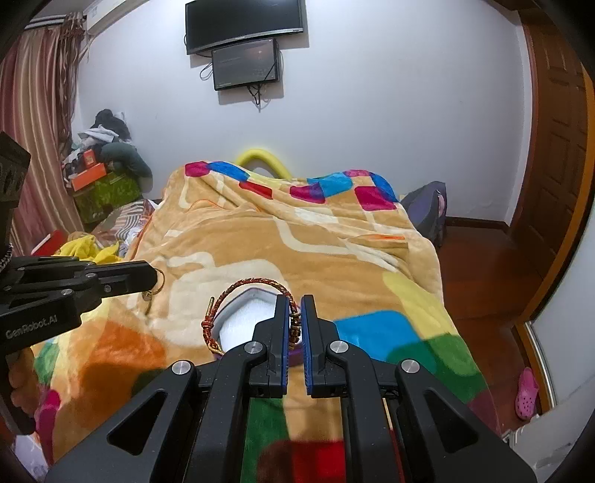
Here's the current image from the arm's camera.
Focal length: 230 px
camera-to-pixel (209, 339) distance: 5.2 in.
pixel (111, 320) or pixel (478, 158) in front: Pixel (111, 320).
relative depth pixel (347, 222) wrt pixel (121, 277): 18.6 in.
viewer distance to pixel (380, 103): 43.1 in.
distance pixel (111, 320) to pixel (419, 200): 57.6 in.
depth to pixel (419, 200): 47.7 in.
measured distance pixel (380, 103) to pixel (347, 222): 39.9 in.
